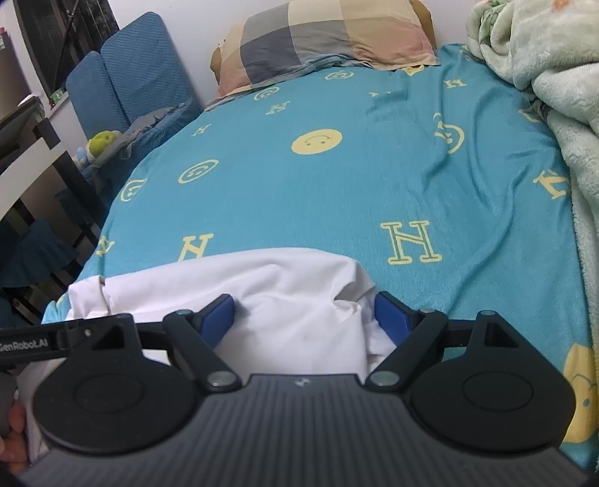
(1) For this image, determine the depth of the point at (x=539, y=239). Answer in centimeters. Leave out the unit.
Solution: 17.3
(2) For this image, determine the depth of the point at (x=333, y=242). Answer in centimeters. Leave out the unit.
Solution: 22.3
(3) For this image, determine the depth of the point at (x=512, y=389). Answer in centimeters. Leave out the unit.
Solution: 4.4
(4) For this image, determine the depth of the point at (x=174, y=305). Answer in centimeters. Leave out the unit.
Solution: 16.6
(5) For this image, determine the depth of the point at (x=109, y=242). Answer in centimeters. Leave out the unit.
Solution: 36.2
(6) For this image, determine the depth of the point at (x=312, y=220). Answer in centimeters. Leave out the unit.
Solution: 24.9
